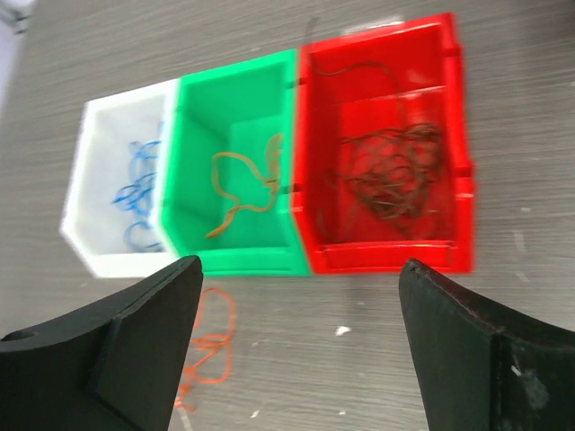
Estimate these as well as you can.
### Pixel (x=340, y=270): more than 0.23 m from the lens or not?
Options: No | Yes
Yes

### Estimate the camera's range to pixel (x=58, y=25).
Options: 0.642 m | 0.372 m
0.642 m

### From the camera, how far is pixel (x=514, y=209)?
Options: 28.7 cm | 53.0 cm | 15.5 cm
28.7 cm

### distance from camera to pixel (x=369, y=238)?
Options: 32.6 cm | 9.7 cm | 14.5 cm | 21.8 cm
32.6 cm

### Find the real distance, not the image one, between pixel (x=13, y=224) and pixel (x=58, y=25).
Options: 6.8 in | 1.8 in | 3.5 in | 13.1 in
13.1 in

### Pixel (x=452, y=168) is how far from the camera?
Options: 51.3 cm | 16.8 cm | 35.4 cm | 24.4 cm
24.4 cm

